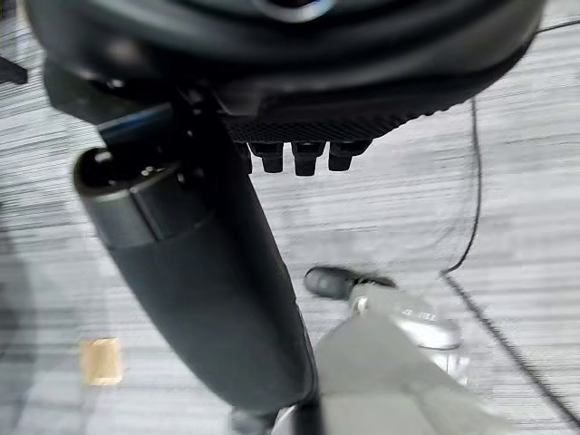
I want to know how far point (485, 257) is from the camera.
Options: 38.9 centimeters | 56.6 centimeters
56.6 centimeters

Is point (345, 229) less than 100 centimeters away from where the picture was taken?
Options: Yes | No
Yes

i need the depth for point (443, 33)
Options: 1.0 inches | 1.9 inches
1.9 inches

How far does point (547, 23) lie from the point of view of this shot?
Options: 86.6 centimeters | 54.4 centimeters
54.4 centimeters

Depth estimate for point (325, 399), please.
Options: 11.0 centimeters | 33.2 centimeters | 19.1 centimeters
11.0 centimeters

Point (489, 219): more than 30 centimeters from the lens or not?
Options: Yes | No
Yes

